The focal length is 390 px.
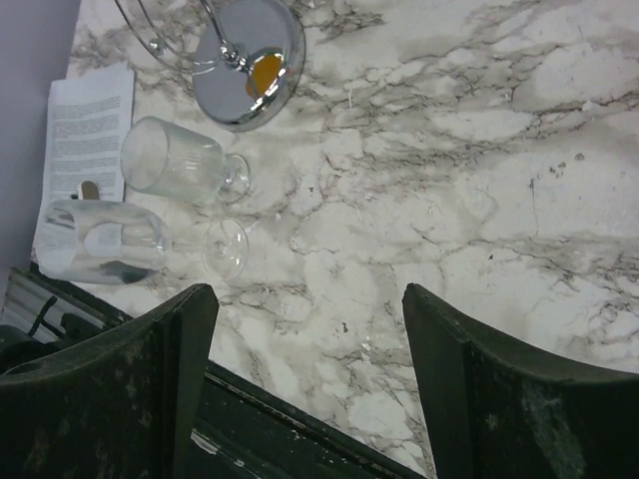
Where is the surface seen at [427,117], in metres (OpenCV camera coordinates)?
(0.090, -0.108, 0.335)

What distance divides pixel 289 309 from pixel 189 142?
18.4cm

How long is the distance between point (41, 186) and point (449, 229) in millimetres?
702

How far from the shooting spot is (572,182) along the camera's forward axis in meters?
0.280

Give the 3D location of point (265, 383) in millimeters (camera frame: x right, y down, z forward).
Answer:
(-59, 145, 400)

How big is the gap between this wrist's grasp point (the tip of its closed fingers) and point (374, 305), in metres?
0.209

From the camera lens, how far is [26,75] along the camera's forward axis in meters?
0.625

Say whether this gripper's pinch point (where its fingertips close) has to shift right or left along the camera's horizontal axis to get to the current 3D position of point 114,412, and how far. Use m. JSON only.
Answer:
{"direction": "left", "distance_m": 0.036}

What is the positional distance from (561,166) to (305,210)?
0.221 metres

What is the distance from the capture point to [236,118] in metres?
0.416

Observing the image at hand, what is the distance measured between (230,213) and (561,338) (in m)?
0.334

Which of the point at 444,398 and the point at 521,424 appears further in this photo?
the point at 444,398

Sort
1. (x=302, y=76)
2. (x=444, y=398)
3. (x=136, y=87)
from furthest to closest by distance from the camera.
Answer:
(x=136, y=87) → (x=302, y=76) → (x=444, y=398)

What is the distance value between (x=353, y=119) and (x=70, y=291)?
500mm

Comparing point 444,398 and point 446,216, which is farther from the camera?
point 446,216

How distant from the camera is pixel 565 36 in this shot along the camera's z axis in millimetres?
288

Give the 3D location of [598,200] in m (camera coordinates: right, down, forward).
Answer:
(0.194, -0.030, 0.272)

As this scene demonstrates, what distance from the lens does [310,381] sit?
1.229ft

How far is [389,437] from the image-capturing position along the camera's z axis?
333 mm

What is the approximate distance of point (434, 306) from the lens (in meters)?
0.112

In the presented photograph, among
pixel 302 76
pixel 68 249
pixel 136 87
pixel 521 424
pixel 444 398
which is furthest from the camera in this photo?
pixel 136 87

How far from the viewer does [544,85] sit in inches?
11.53

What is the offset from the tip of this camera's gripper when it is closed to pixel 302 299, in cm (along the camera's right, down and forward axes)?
(-1.4, 3.7, 23.6)

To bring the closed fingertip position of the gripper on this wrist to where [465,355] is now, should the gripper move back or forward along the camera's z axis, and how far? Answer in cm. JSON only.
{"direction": "back", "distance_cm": 6.7}

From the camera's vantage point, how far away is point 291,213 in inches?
15.64

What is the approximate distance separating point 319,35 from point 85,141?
0.404m

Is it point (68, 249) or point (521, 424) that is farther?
point (68, 249)
